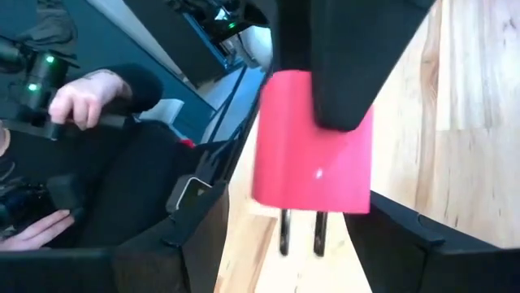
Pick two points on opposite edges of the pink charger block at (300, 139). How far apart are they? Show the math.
True size ~ 3.3 cm
Edges: (257, 137), (371, 144)
Size in pixels = sqrt((371 - 257)**2 + (144 - 137)**2) = 114 px
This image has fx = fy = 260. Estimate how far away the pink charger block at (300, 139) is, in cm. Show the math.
Depth = focal length * true size / size in pixels = 260 * 3.3 / 114 = 7.5 cm
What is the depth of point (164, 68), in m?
2.05
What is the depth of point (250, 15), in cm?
60.1
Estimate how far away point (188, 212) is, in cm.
7.6
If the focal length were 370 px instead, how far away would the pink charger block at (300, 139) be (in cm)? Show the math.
Depth = focal length * true size / size in pixels = 370 * 3.3 / 114 = 10.7 cm
